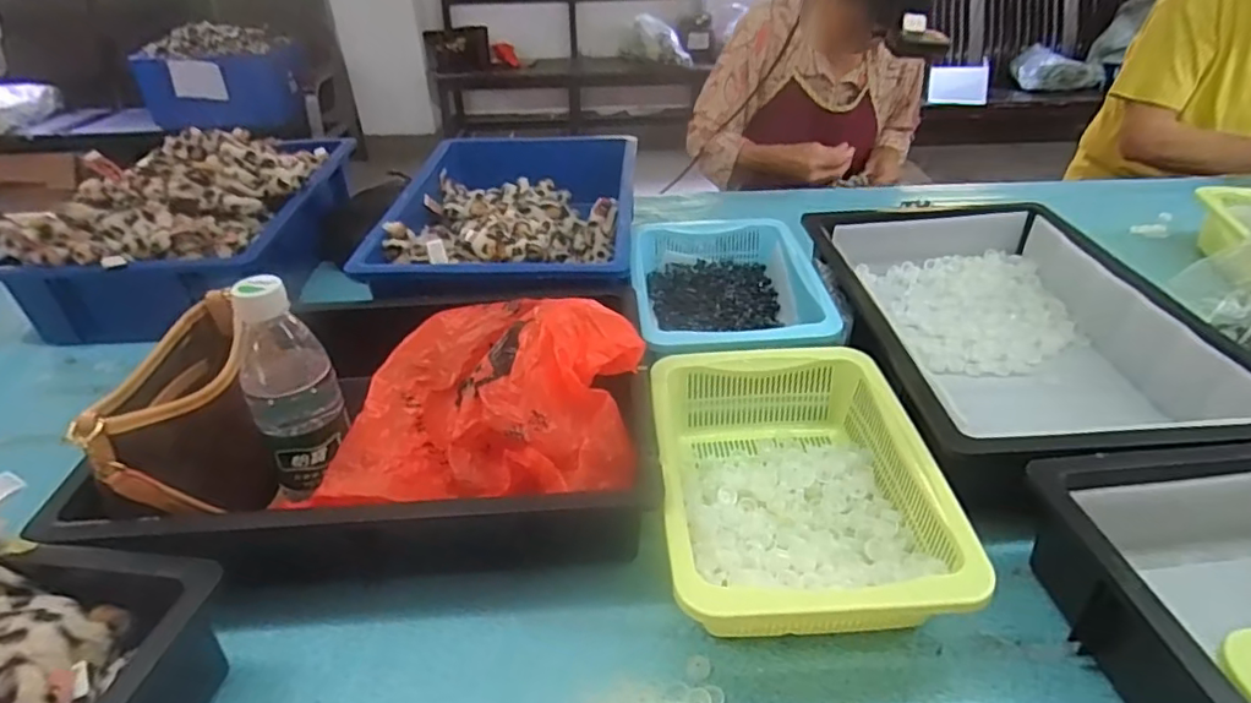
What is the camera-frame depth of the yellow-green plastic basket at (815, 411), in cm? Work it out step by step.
Edges: (669, 569), (995, 571)
Real span parallel to the image plane ≈ 26.7 cm
Span in the image = sqrt((995 - 669)^2 + (571 - 569)^2) = 326 px
Focal length ≈ 680 px
Depth = focal length * real span / span in the image = 680 * 26.7 / 326 = 55.7 cm
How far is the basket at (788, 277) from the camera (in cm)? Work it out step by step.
Edges: (633, 293), (823, 281)
Real span parallel to the image plane ≈ 22.8 cm
Span in the image = sqrt((823 - 633)^2 + (293 - 281)^2) = 190 px
Depth = focal length * real span / span in the image = 680 * 22.8 / 190 = 81.6 cm
